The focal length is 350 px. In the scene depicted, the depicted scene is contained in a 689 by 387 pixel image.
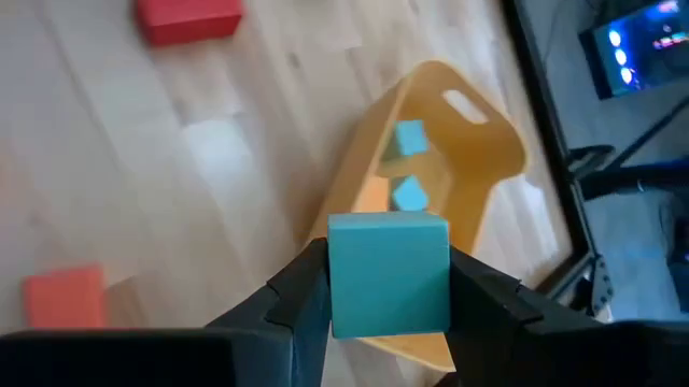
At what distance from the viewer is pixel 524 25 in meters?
0.419

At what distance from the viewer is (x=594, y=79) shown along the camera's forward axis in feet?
7.498

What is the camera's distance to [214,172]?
0.243 meters

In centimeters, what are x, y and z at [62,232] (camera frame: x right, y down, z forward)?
(-16.5, 2.1, 19.8)

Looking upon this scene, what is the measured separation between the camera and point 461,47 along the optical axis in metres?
0.381

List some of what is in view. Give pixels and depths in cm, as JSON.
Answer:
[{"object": "yellow-orange tray", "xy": [490, 161], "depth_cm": 31.7}, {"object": "teal cube block", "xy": [389, 272], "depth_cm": 8.5}]

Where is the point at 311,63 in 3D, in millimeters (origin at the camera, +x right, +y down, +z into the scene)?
(-32, -109, 287)

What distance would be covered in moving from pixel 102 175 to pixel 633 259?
3038 mm

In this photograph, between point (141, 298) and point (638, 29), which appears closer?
point (141, 298)

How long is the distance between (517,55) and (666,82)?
2.535m

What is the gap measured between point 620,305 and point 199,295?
110.68 inches

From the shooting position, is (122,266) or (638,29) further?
(638,29)

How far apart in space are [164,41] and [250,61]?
58mm

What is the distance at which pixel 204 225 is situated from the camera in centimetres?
23.6

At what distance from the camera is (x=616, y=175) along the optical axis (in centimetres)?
173.4

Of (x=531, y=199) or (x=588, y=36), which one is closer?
(x=531, y=199)

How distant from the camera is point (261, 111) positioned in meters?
0.262

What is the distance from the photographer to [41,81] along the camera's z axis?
198mm
